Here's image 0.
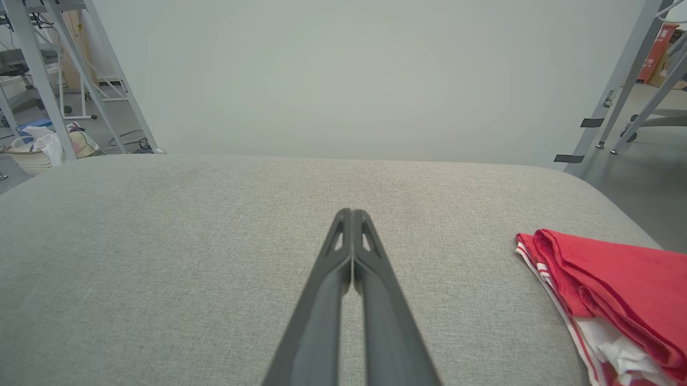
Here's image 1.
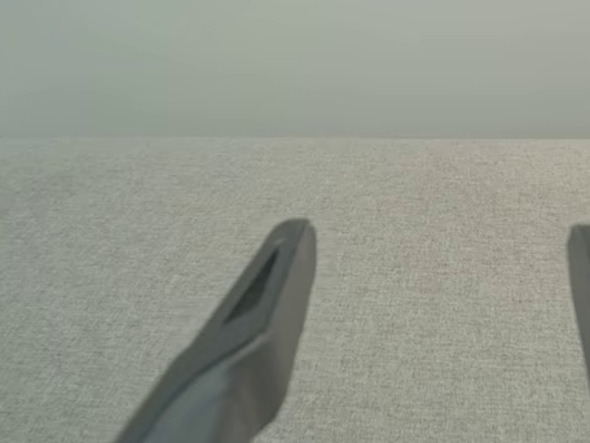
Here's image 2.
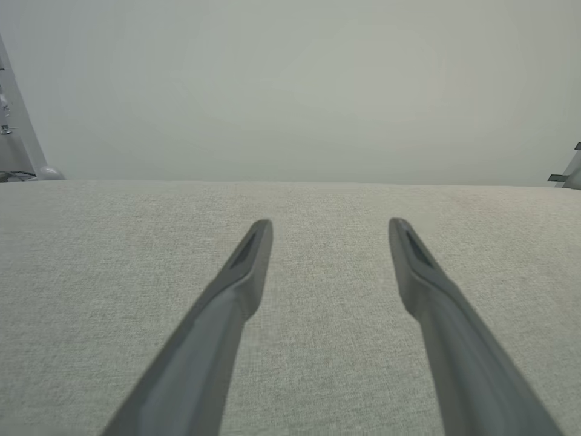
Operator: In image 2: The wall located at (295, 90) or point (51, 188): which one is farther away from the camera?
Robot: the wall located at (295, 90)
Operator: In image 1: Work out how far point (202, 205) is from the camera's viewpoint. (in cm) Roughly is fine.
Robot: approx. 46 centimetres
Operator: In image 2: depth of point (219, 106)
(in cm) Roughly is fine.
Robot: approx. 54 centimetres
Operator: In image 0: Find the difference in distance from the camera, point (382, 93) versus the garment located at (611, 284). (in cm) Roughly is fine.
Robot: approx. 40 centimetres
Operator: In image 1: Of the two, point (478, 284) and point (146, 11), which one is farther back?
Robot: point (146, 11)
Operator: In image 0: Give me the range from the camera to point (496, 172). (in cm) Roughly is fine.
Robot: approx. 45 centimetres
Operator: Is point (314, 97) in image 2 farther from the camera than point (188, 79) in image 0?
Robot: no
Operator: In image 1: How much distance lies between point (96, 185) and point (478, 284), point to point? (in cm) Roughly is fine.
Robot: approx. 30 centimetres
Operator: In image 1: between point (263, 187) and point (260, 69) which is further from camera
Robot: point (260, 69)
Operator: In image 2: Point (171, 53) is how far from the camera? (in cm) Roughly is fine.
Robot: approx. 48 centimetres
